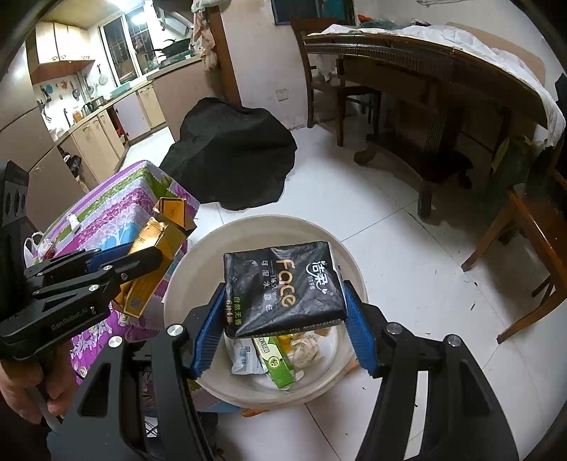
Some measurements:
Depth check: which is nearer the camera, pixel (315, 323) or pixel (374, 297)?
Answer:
Pixel (315, 323)
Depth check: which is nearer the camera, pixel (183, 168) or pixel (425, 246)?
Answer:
Pixel (425, 246)
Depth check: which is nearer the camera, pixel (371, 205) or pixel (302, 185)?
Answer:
Pixel (371, 205)
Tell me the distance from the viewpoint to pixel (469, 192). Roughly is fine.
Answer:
Around 0.90 metres
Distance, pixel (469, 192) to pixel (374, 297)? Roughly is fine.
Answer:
Around 0.90 metres
